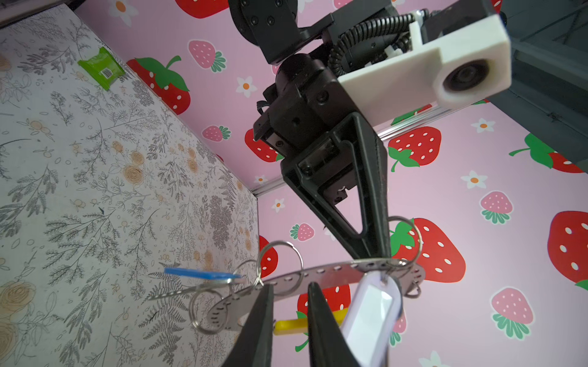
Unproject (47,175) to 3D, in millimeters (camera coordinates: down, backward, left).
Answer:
(-5, -286, 339)

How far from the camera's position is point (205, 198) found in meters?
0.588

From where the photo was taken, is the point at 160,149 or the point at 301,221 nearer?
the point at 160,149

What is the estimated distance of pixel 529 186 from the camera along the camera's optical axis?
572mm

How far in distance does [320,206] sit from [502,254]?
659mm

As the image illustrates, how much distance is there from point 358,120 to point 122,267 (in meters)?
0.408

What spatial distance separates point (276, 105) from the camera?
0.139 metres

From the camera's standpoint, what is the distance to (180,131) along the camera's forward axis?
58.9cm

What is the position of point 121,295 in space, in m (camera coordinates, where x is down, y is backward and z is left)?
(0.167, -0.315, 0.259)

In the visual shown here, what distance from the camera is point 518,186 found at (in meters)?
0.581

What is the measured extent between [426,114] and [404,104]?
81.2cm

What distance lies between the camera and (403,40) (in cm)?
14.6

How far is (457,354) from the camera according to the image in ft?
1.494

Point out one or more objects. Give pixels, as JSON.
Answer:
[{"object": "keyring", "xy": [301, 259]}]

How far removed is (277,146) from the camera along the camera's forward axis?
6.13 inches

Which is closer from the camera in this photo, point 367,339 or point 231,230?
point 367,339

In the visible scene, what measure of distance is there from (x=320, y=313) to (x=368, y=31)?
16.5 cm

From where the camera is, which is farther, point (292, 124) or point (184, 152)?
point (184, 152)
